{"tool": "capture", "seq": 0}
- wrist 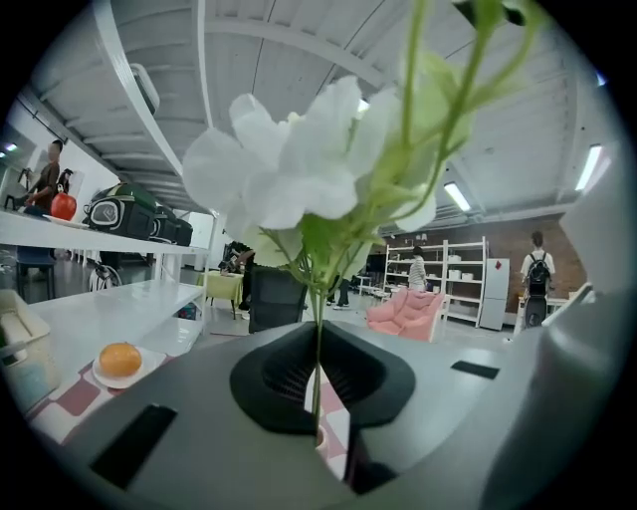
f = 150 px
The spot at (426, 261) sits 372 cm from the camera.
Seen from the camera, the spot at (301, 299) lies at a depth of 126 cm.
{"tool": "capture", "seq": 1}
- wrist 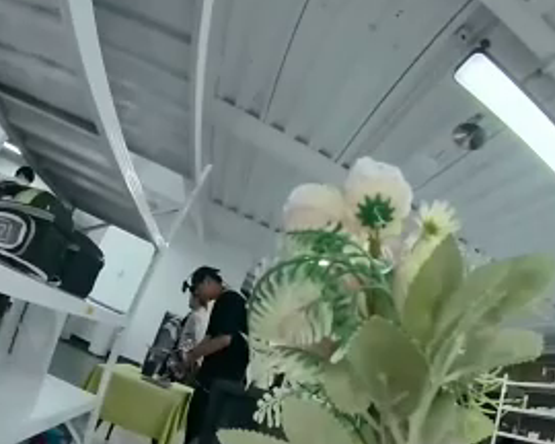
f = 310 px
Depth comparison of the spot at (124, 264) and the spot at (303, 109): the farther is the spot at (124, 264).
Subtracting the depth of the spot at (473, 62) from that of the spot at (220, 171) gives 269 cm.
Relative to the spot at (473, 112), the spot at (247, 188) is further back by 223 cm.
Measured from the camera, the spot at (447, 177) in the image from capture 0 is 209 cm away.
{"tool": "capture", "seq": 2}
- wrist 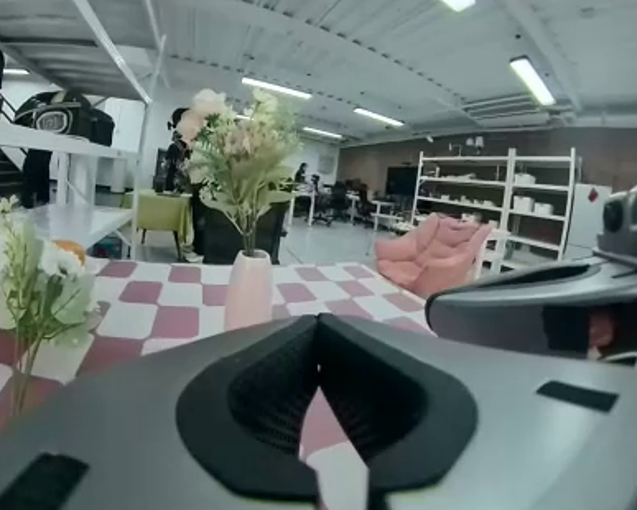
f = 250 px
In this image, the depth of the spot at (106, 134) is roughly 113 cm.
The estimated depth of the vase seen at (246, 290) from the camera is 29 cm.
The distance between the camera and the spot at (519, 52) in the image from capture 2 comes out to 176 cm.
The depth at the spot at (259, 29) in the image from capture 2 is 220 cm.
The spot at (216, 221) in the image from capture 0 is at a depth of 153 cm.
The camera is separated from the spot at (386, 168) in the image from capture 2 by 528 cm.
